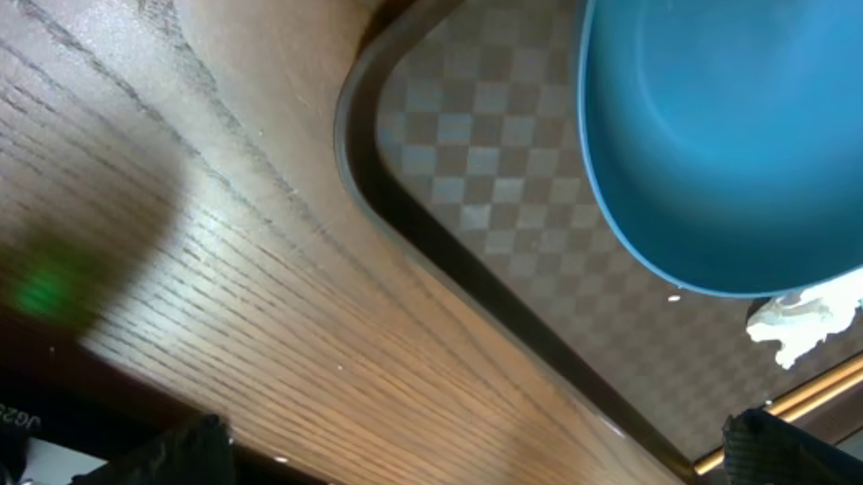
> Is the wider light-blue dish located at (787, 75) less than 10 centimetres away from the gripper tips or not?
no
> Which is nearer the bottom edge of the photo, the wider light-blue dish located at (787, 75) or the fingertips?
the fingertips
